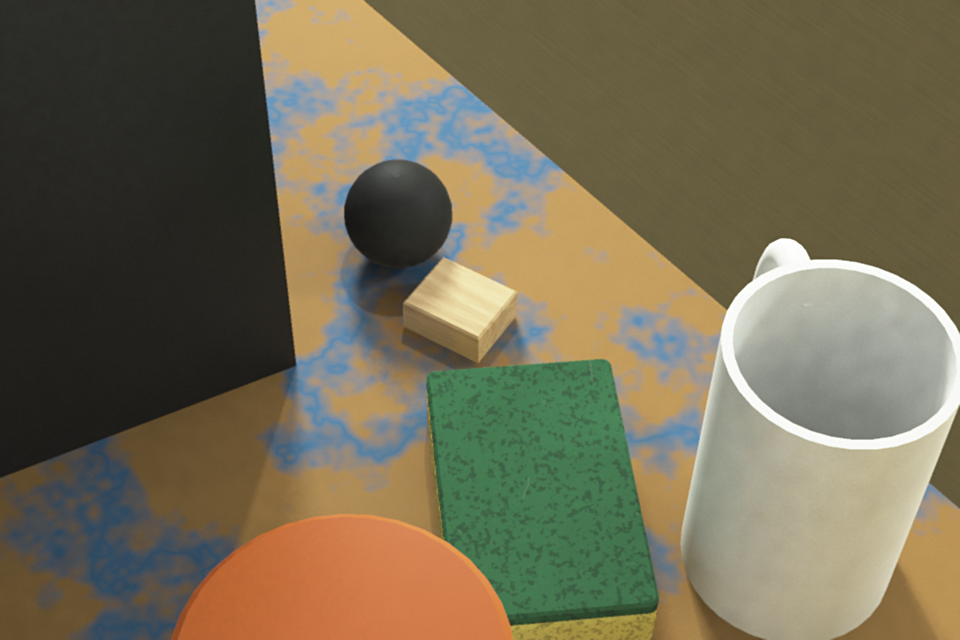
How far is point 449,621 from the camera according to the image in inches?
13.46

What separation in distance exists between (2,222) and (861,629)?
0.946ft

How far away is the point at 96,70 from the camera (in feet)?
1.447

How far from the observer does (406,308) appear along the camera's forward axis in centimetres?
57.6

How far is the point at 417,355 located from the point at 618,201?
0.544 meters

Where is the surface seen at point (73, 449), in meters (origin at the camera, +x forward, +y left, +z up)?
(0.548, 0.137, -0.044)

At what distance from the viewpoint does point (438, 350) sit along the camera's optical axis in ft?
1.899

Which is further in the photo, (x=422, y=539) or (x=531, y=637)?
(x=531, y=637)

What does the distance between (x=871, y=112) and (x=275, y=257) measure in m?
0.436

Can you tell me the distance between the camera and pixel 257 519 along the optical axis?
0.531m

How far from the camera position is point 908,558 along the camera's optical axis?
525 millimetres

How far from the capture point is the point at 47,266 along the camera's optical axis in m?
0.483

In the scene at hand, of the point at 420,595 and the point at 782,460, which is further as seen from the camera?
the point at 782,460

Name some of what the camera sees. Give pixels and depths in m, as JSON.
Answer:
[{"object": "block", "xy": [460, 309], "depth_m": 0.572}, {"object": "mug", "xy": [794, 490], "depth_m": 0.445}]

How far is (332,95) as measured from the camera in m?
0.665

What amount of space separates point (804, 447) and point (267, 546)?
0.506 feet

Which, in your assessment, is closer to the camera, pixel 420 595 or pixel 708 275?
pixel 420 595

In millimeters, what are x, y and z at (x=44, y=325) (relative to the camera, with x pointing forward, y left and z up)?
(500, 134, -2)
